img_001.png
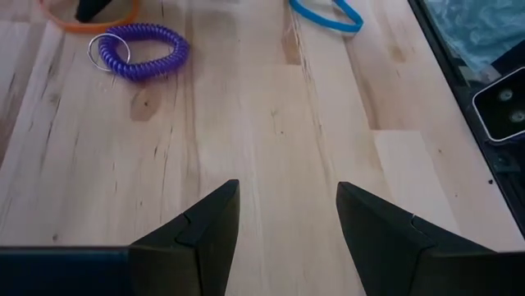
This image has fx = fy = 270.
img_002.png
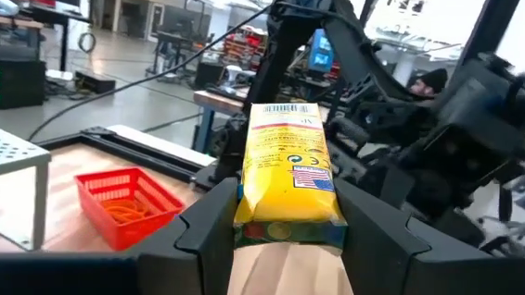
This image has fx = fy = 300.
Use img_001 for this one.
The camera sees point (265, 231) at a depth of 14.7 centimetres.
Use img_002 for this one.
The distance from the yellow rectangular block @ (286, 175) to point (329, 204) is 1.7 centimetres.
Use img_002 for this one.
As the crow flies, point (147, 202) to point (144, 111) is 339.8 centimetres.
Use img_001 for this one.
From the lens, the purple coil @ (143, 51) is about 18.1 centimetres away.
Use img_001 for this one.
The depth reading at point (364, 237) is 8.4 centimetres.
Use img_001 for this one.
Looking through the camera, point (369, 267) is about 8.1 centimetres away.
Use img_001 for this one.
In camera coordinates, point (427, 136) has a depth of 20.3 centimetres.
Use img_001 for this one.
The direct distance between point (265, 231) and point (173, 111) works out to 9.2 centimetres.
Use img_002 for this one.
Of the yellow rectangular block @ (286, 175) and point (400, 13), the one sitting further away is point (400, 13).
